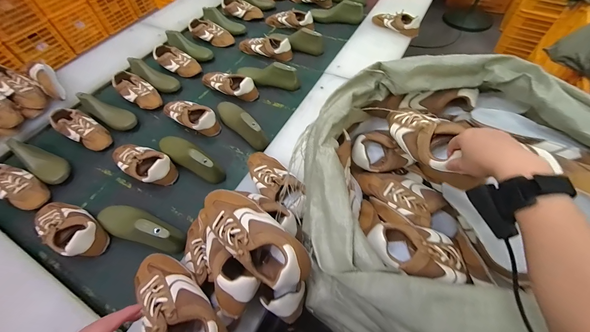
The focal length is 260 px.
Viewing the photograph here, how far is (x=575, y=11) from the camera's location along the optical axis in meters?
1.405

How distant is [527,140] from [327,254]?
1.600 ft

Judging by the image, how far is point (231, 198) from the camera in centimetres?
54.1

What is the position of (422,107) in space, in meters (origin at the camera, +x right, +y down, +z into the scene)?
(0.313, -0.143, 0.629)

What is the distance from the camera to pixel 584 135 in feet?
1.512

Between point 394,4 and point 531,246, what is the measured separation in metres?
1.464

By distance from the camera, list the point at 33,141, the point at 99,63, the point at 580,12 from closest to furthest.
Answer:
1. the point at 33,141
2. the point at 99,63
3. the point at 580,12

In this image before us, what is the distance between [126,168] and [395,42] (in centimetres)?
117.7

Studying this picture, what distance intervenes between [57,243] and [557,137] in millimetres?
1177

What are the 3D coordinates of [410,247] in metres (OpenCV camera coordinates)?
(0.234, 0.165, 0.521)

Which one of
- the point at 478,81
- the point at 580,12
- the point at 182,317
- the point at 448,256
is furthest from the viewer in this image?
the point at 580,12

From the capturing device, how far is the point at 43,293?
653 millimetres

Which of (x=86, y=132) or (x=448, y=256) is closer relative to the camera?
(x=448, y=256)

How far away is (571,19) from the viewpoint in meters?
1.391

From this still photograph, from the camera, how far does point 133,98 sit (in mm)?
1019

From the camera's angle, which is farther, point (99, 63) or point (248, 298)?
point (99, 63)

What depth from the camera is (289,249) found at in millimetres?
455

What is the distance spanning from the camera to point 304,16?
4.188ft

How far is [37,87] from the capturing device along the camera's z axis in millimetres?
958

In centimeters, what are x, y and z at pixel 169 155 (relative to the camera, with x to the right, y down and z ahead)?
(-40.8, -3.4, 83.2)

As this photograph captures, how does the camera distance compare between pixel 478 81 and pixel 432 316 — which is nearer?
pixel 432 316

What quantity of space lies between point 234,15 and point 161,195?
110.1 centimetres

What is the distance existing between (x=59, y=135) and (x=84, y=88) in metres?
0.297
